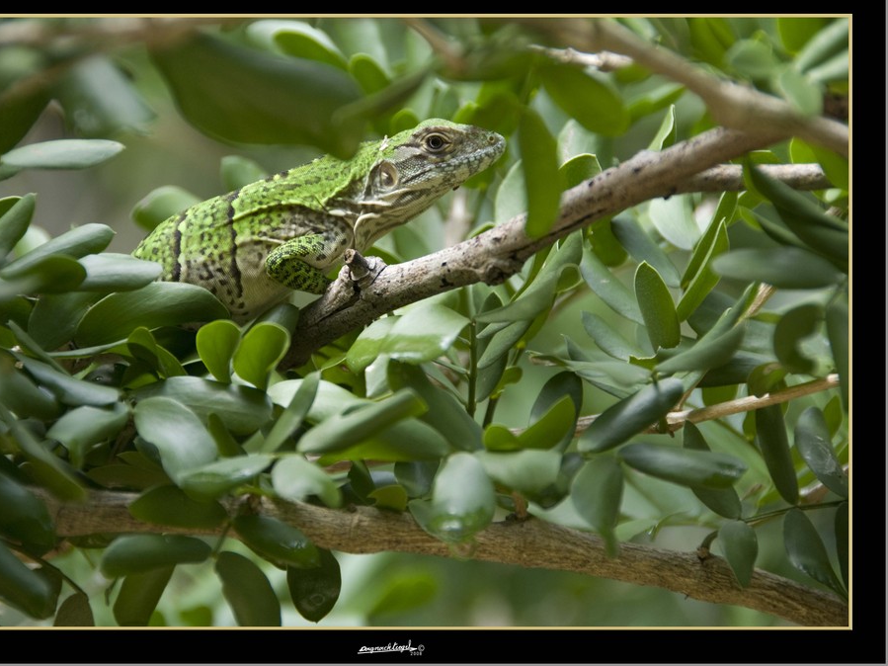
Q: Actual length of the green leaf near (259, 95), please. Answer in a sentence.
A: It's about 0.055 metres long.
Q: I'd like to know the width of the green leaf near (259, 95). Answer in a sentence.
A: It measures about 0.023 metres.
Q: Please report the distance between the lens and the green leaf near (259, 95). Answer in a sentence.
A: It's about 0.330 metres away.
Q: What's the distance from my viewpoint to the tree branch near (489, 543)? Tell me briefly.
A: About 0.408 metres.
